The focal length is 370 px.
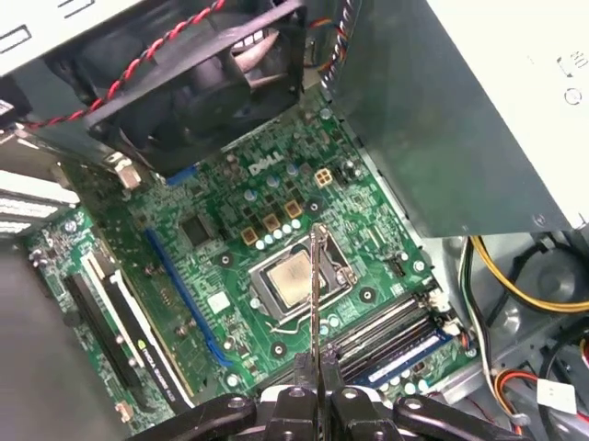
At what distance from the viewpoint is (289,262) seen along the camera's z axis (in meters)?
0.26

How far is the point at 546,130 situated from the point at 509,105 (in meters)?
0.02

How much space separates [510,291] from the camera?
23.2cm

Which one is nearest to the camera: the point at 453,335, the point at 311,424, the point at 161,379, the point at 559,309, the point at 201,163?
the point at 311,424

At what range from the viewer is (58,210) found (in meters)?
0.26

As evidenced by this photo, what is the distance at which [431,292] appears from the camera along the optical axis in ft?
0.86

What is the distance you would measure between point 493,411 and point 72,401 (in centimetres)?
29.5

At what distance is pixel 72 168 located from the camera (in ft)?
0.67

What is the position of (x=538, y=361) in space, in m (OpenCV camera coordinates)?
(0.183, 0.101, 0.268)

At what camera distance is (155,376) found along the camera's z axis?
7.48 inches

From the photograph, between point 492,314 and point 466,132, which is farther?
point 492,314

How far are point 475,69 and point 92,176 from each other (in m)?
0.21

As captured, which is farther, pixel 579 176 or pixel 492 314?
pixel 492 314

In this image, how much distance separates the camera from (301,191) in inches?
10.58

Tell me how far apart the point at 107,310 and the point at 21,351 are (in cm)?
5.5

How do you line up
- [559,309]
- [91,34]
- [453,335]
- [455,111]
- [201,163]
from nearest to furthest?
[91,34]
[455,111]
[559,309]
[453,335]
[201,163]

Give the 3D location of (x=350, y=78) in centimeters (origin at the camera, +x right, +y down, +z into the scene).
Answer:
(3.6, -9.4, 23.3)

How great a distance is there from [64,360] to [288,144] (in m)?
0.21

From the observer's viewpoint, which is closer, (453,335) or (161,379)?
(161,379)

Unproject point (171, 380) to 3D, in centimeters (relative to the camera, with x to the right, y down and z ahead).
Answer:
(-6.3, 8.1, 18.9)

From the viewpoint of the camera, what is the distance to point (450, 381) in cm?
26.9

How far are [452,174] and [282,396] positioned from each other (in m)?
0.14

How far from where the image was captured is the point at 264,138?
0.27 m
